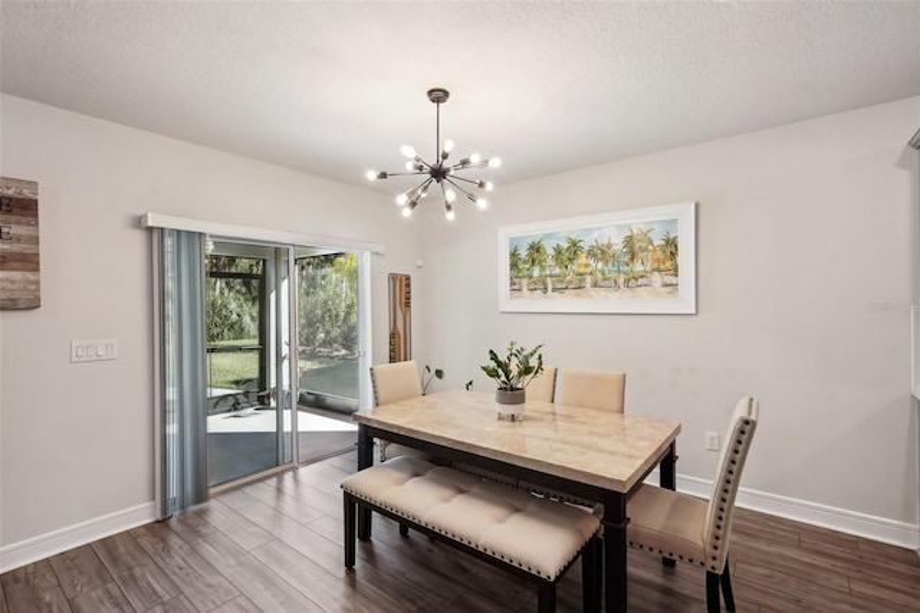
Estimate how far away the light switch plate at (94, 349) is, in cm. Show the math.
Edge pixels: (70, 351), (117, 349)
Physical size: about 29.8 cm
Size in the image = sqrt((117 - 70)^2 + (351 - 349)^2) = 47 px
Focal length: about 440 px
Distance = focal length * physical size / size in the image = 440 * 29.8 / 47 = 279.0 cm
